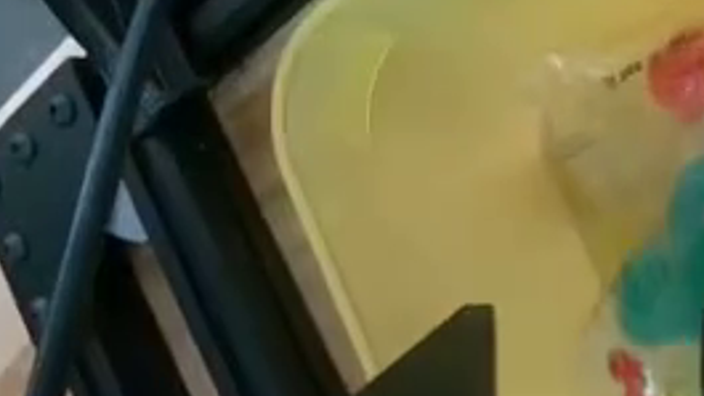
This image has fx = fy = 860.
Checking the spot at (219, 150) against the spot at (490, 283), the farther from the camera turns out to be the spot at (219, 150).
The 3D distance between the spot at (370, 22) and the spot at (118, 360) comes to 6.0 inches.
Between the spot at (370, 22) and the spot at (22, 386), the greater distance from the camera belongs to the spot at (22, 386).
